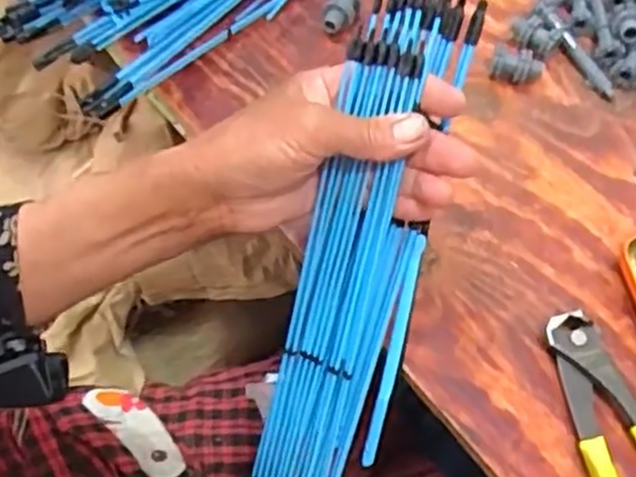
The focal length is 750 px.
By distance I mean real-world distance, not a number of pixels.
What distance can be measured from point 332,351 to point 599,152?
0.251 metres

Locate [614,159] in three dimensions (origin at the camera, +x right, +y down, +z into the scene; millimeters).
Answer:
(212, -56, 536)

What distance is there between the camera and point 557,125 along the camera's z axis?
0.550 meters

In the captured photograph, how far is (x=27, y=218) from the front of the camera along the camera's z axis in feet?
1.316

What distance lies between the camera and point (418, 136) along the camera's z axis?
0.384 meters

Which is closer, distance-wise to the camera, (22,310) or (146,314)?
(22,310)

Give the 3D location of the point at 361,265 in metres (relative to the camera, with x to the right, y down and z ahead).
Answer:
(0.025, 0.016, 0.436)

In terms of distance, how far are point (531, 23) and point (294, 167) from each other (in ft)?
0.971

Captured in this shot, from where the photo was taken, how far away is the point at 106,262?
41.0cm

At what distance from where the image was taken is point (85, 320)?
0.956m

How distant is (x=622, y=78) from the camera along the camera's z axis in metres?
0.566

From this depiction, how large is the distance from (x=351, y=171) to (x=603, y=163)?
0.225 meters

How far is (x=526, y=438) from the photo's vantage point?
42.5 cm

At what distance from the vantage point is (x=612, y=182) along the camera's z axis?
526mm

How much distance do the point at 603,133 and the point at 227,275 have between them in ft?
1.582

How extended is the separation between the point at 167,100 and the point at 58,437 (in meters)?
0.272

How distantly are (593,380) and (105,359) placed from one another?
0.671 metres

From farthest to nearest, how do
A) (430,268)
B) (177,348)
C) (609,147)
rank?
(177,348)
(609,147)
(430,268)

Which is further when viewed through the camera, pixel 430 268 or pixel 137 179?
pixel 430 268

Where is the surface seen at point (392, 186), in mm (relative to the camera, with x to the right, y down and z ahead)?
(41, -28, 412)

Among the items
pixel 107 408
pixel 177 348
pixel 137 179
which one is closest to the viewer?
pixel 137 179

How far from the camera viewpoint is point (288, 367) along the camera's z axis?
0.456 m

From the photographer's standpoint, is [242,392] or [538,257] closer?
[538,257]
